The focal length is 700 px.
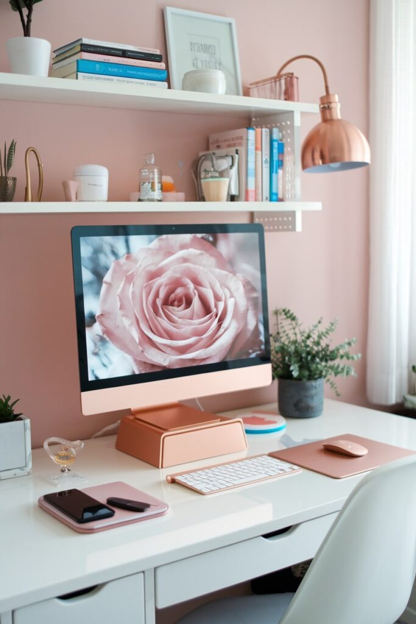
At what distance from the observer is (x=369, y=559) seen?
3.75ft

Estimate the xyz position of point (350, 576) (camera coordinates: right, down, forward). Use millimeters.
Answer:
(233, 431, 1136)

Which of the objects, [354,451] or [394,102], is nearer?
[354,451]

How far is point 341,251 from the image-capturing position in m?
2.45

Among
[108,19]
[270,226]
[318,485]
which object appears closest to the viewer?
[318,485]

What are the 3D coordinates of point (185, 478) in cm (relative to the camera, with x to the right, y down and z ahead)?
(-5, 37, 153)

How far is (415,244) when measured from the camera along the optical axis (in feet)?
8.06

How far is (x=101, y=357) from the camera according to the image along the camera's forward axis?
1634mm

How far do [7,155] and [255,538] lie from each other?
1.06m

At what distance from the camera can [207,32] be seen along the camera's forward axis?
6.66 feet

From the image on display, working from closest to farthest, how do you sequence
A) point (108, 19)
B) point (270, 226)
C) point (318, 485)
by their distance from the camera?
point (318, 485) → point (108, 19) → point (270, 226)

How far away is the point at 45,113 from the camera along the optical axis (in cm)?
178

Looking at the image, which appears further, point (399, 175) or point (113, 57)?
point (399, 175)

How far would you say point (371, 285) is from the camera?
248 centimetres

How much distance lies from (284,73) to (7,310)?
108 centimetres

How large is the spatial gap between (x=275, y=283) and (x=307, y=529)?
3.42ft

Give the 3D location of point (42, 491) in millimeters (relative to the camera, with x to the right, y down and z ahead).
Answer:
(-356, 386, 1497)

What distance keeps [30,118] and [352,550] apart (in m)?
1.28

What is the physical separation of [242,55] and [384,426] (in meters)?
1.19

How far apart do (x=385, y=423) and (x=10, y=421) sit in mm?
1050

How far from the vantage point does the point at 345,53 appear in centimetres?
239

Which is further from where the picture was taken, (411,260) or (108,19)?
(411,260)

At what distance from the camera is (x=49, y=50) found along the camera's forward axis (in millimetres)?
1607
